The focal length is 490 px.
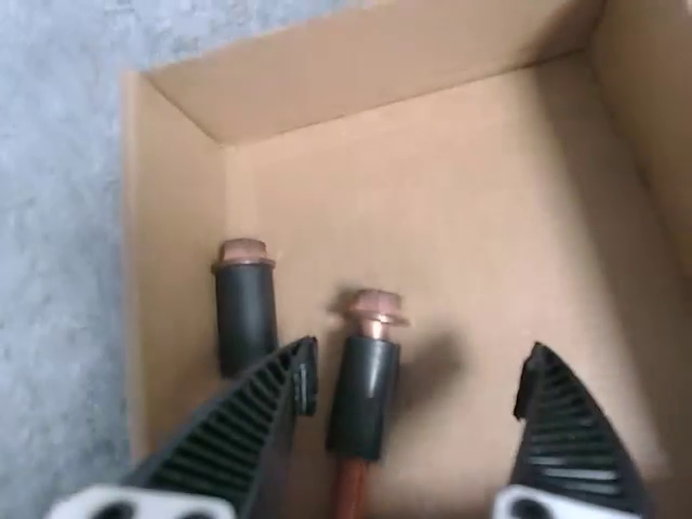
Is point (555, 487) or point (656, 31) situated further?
point (656, 31)

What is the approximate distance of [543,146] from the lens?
16.9 centimetres

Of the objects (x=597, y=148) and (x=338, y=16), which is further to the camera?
(x=597, y=148)

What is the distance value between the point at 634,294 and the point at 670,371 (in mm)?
24

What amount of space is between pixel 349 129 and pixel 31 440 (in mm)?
164

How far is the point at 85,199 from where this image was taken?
204 mm

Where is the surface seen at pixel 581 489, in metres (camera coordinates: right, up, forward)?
(0.037, -0.038, 0.081)

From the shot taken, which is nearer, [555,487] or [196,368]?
[555,487]

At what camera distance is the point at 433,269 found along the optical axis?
0.541ft

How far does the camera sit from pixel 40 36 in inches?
9.36

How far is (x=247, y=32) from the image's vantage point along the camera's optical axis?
0.698ft

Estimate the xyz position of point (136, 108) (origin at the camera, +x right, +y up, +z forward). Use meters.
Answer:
(-0.065, 0.044, 0.143)

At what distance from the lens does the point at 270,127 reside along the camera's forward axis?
18.1 cm

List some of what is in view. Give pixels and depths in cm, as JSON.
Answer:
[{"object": "box", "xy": [380, 64], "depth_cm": 15.9}]

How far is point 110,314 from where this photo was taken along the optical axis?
18.6 cm

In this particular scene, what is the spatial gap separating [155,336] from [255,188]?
0.07 metres

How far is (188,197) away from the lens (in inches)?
6.38

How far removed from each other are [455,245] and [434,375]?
44 mm
